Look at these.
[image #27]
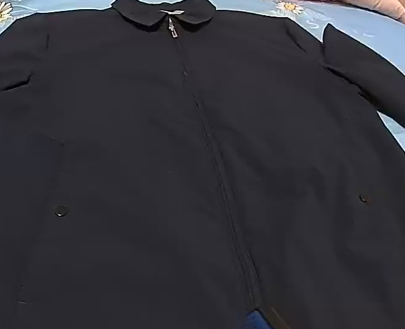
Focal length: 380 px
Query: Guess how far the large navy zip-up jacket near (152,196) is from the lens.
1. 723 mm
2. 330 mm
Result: 2
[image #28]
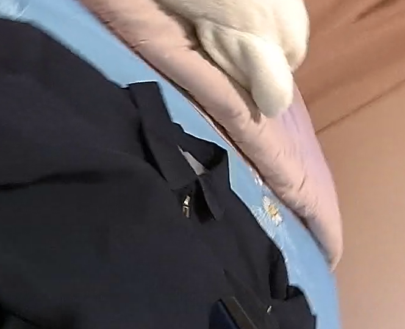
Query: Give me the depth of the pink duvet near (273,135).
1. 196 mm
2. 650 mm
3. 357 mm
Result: 2
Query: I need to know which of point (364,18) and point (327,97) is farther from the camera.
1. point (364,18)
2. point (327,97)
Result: 2
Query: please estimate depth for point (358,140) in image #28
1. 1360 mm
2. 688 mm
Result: 1
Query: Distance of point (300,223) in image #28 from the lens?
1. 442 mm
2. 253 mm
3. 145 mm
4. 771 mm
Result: 4
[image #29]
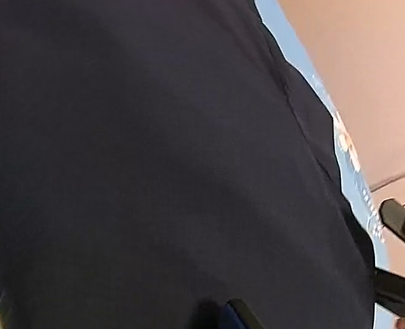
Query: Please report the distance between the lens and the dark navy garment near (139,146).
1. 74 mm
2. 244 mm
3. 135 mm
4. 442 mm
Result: 3
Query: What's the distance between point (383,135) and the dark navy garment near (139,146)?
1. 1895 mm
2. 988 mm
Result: 2
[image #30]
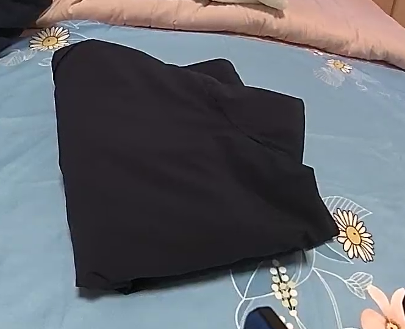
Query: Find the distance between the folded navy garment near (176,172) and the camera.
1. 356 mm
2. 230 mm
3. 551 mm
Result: 1
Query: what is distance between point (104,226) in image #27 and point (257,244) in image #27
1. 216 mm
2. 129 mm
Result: 2
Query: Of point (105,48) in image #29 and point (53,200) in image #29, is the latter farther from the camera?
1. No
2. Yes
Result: 1
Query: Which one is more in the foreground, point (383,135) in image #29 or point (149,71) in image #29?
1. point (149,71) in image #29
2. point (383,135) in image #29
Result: 1
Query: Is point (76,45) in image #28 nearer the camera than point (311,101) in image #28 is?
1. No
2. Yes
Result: 2
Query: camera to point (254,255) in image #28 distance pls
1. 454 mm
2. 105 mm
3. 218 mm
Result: 1
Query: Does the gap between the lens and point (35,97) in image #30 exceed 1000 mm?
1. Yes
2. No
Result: 2
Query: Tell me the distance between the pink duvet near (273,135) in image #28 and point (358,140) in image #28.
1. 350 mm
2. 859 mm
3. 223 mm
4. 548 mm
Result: 2
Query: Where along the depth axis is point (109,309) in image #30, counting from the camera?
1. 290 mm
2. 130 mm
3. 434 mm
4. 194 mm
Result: 1
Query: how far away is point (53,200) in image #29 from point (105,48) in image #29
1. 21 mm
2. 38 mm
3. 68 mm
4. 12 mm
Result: 3
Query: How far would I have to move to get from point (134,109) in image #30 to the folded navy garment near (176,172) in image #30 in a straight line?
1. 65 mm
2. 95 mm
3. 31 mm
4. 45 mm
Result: 2
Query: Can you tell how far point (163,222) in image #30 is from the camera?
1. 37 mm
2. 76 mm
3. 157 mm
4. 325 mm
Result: 4
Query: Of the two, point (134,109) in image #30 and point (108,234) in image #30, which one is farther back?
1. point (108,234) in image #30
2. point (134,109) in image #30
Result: 2
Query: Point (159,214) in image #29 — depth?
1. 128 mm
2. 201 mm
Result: 1
